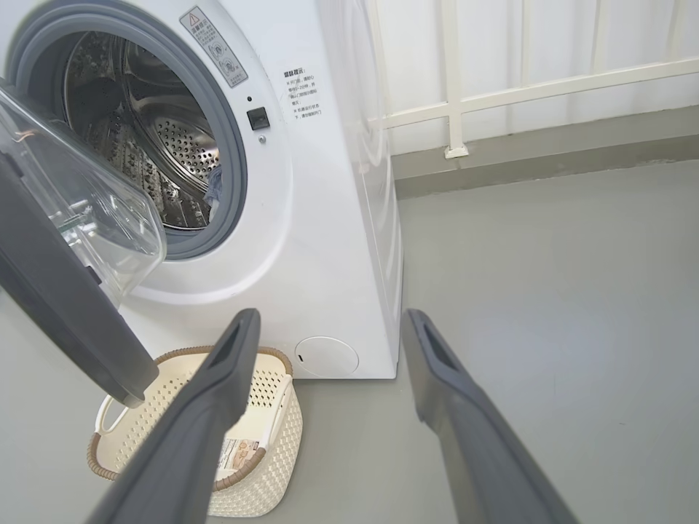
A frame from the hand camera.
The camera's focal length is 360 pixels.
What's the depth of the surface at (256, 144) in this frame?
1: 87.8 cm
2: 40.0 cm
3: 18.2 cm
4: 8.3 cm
2
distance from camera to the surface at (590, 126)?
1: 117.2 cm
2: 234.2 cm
1
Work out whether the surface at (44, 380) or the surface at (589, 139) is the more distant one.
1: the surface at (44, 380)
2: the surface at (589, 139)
2
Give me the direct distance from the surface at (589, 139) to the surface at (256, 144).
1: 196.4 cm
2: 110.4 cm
2
